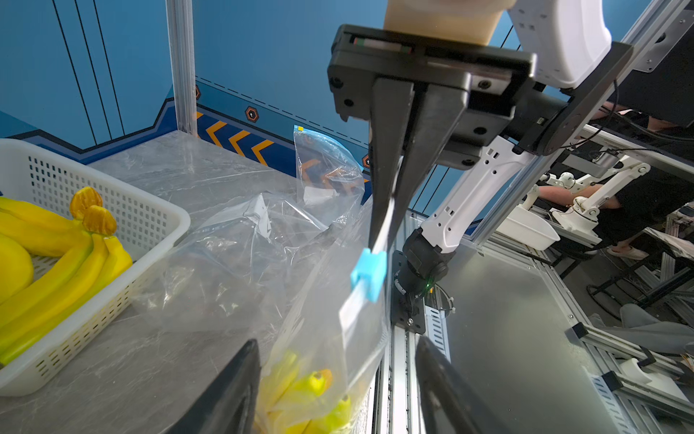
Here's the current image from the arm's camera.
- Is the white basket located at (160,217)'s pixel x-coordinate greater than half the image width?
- No.
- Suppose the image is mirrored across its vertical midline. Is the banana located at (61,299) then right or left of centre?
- Right.
